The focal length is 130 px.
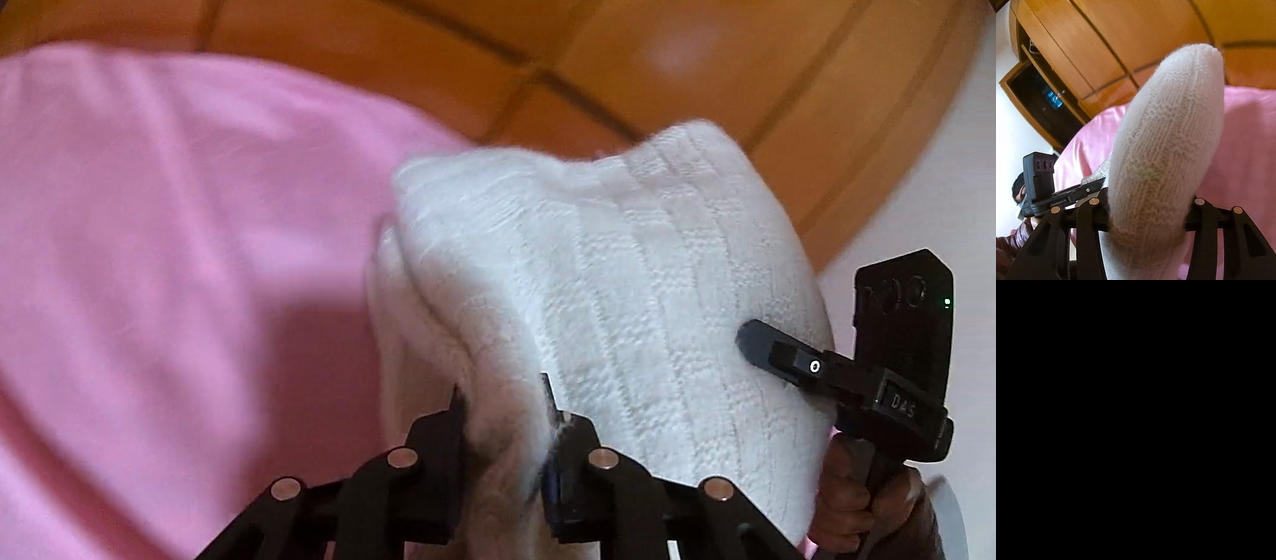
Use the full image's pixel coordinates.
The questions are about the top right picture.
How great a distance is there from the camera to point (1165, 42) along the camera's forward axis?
1.131ft

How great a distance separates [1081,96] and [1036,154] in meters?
0.996

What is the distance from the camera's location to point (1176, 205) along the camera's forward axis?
7.1 centimetres

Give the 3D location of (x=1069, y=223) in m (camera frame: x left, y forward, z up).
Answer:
(0.045, 0.066, -0.053)

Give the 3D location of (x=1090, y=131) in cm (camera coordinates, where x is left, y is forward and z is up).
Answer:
(24.8, 70.2, 4.6)

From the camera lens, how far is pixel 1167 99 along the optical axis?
0.284 feet

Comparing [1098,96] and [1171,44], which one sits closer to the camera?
[1171,44]

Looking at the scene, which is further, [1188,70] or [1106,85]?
[1106,85]

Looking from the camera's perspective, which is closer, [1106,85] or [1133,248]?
[1133,248]

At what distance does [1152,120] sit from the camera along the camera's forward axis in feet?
0.282

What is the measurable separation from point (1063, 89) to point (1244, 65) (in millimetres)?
1850

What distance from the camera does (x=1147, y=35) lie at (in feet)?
1.163

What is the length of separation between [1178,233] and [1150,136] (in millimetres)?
69

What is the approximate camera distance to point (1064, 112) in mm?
2572

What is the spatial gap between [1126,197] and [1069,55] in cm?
93.4

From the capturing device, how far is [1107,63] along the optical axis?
22.72 inches

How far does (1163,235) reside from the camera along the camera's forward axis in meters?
0.068
